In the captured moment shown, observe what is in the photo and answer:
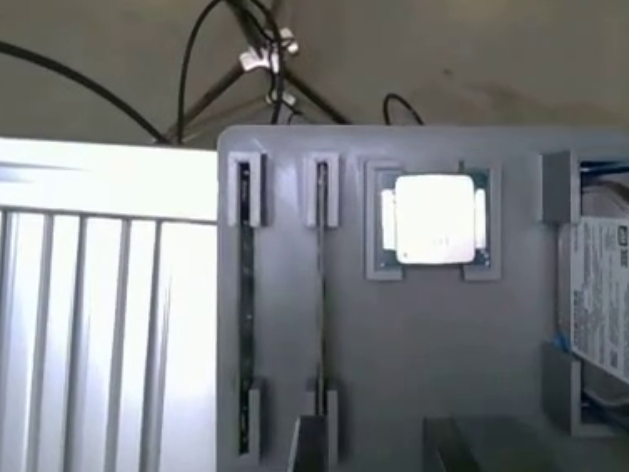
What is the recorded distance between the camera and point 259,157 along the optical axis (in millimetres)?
304

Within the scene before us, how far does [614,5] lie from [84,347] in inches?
45.97

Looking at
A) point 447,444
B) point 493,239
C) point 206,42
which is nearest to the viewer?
point 447,444

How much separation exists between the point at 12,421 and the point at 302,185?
18.8 centimetres

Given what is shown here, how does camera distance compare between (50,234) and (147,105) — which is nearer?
(50,234)

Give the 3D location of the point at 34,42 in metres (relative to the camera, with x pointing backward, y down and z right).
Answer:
(-1.191, -0.358, -0.518)

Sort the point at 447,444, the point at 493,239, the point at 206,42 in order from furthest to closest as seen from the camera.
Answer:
the point at 206,42 > the point at 493,239 > the point at 447,444

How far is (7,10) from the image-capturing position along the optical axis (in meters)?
1.19

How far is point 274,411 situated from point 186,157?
134mm

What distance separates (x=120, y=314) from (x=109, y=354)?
2.1 cm

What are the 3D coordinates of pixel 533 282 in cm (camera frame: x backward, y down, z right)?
(-32.7, 2.3, 10.9)

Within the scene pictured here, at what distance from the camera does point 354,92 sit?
117.3 cm

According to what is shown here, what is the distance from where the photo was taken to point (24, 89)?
119.2cm

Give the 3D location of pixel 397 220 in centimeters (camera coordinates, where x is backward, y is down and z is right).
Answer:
(-31.3, -0.7, 4.0)

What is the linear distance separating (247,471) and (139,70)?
1.00 meters

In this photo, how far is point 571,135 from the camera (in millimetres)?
320

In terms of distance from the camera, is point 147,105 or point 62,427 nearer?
point 62,427

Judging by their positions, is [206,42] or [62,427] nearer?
[62,427]

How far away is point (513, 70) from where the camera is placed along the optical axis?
46.23 inches

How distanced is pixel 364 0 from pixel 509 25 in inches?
10.60

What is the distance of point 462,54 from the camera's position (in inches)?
46.17

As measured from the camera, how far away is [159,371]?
0.34 metres

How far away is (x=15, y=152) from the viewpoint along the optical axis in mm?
332
